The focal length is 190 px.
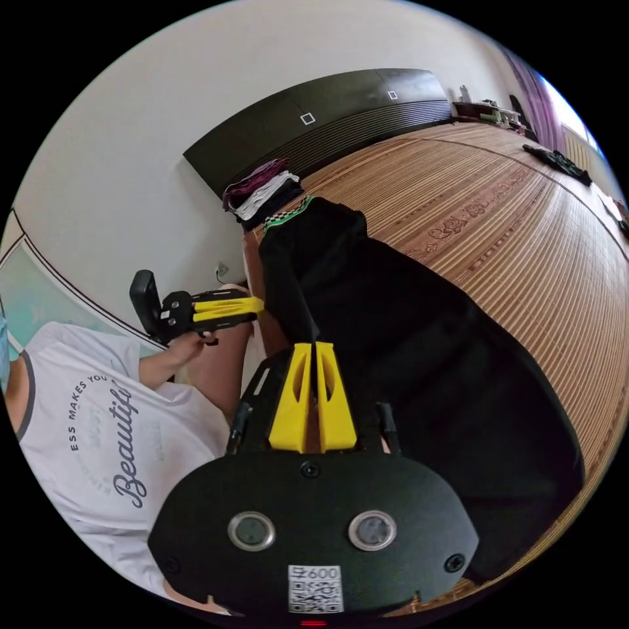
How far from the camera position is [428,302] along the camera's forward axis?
0.26 metres

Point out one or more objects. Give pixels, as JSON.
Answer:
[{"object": "black pants", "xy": [393, 327]}]

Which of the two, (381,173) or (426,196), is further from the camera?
(381,173)

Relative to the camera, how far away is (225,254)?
136.6 cm

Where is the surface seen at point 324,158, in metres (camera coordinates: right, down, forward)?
(0.100, -1.147, 0.989)

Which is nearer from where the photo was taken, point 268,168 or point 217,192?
point 268,168

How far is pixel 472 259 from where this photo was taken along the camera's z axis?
259mm

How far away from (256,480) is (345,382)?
56mm

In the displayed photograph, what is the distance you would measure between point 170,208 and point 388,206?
140.3 centimetres

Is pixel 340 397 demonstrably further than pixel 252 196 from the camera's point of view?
No

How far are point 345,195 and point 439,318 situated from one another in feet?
1.87

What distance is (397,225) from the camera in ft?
1.28

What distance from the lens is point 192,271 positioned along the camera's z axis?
4.467 ft

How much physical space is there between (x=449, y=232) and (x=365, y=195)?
0.33 m

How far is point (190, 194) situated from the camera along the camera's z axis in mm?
939

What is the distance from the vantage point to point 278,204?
77.6 cm

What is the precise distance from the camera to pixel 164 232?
1.04 meters

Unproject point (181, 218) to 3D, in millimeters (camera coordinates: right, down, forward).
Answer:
(-934, -760, 1031)
